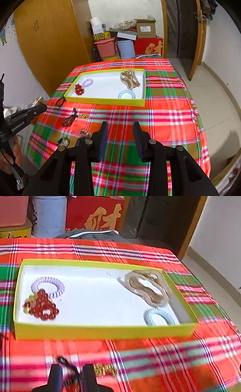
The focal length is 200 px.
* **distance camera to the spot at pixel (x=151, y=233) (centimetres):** 214.1
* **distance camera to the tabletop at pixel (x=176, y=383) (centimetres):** 25.3
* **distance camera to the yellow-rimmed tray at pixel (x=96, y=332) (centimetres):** 25.6
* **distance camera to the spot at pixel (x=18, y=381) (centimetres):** 18.8
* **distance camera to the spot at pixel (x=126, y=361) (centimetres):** 25.7
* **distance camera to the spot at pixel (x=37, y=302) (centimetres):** 26.0
